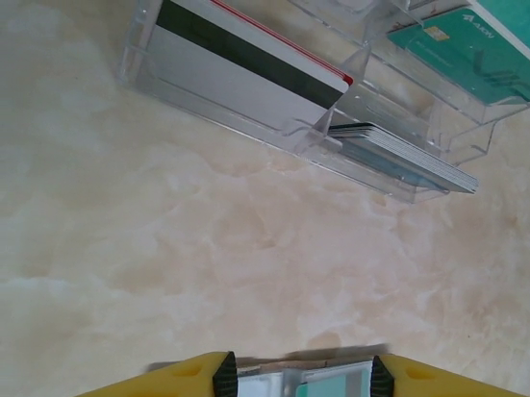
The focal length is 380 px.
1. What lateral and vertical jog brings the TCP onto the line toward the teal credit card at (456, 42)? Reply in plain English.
I'd say 2.7 in right and 3.0 in up.
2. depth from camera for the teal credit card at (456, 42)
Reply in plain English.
Close to 6.8 in.
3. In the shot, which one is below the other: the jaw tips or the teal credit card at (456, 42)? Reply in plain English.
The jaw tips appear below the teal credit card at (456, 42) in the shot.
